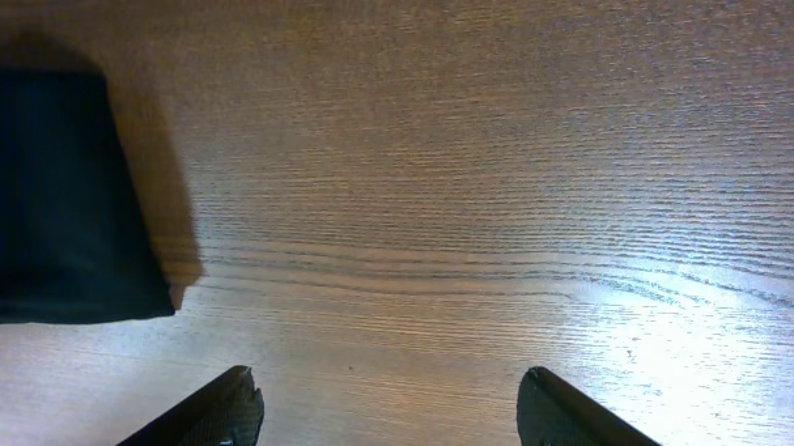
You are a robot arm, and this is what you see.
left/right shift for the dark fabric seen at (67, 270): Left 19 centimeters
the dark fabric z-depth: 25 centimeters
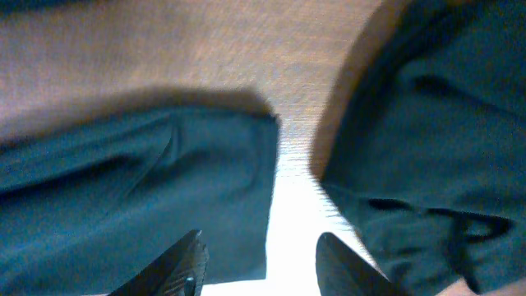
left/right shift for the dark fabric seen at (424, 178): Right 10 centimeters
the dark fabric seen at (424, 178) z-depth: 17 centimeters
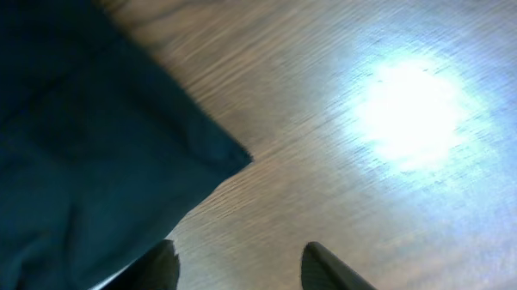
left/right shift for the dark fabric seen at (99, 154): Left 7 centimeters
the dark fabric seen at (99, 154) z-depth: 15 centimeters
